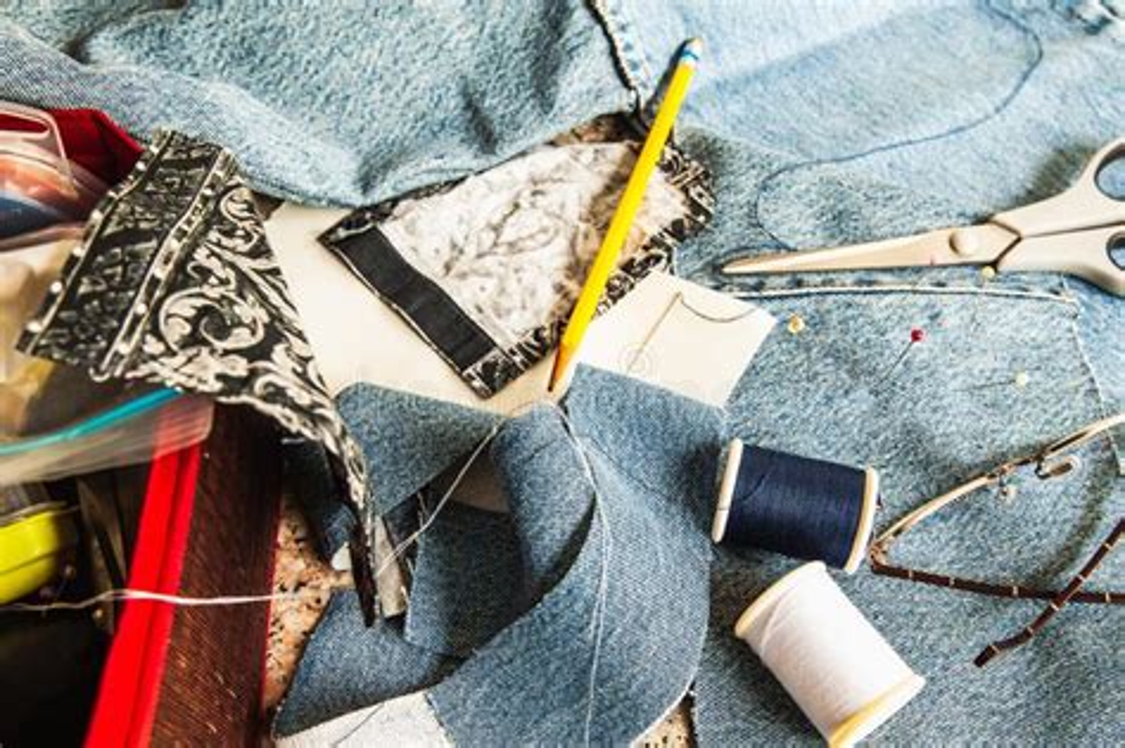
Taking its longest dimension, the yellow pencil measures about 6.1 inches.
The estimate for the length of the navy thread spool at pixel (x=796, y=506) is 2.3 inches.
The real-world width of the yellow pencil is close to 0.3 inches.
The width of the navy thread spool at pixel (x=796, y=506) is 1.4 inches.
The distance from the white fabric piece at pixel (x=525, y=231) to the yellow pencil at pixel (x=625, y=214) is 1.7 inches.
